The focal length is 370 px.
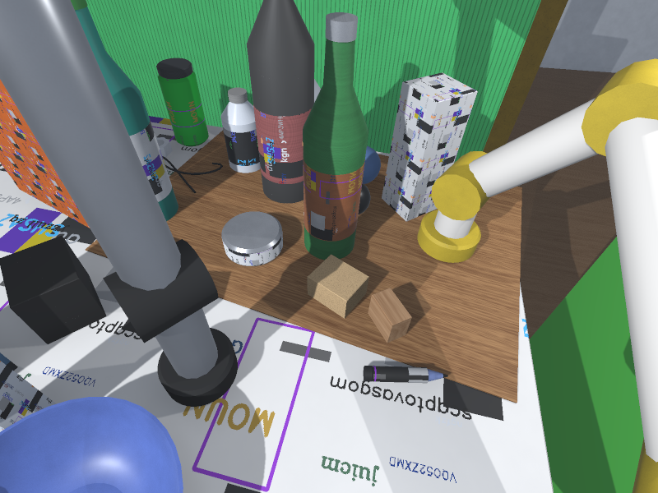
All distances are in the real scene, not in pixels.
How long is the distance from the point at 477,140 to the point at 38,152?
0.89 m

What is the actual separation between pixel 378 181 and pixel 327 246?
8.55 inches

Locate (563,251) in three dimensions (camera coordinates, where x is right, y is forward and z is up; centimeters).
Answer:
(103.1, 164.1, -2.0)

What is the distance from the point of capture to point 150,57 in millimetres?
982

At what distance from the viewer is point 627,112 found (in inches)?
12.39

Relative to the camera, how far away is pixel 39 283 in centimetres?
40.1

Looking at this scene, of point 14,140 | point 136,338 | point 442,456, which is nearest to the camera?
point 442,456

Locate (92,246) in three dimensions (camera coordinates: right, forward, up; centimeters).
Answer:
(-34.3, 54.0, -0.1)

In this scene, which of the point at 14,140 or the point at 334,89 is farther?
the point at 14,140

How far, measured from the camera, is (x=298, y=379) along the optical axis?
419mm

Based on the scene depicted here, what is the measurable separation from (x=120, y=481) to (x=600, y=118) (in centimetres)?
54.2

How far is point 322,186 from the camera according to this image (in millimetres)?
446

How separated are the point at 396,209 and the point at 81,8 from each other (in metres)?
0.47

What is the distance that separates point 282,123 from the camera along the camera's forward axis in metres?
0.52

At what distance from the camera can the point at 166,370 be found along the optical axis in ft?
1.26

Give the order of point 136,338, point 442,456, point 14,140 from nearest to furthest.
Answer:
point 442,456
point 136,338
point 14,140

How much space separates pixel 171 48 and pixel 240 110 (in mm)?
517

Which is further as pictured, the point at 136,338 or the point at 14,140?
the point at 14,140

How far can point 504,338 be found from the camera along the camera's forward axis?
1.517 ft

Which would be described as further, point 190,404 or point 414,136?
point 414,136

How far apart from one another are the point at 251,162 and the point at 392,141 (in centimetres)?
25.7

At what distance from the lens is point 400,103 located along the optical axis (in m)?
0.51

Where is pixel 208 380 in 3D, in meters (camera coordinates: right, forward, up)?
(-0.122, 0.378, -0.136)
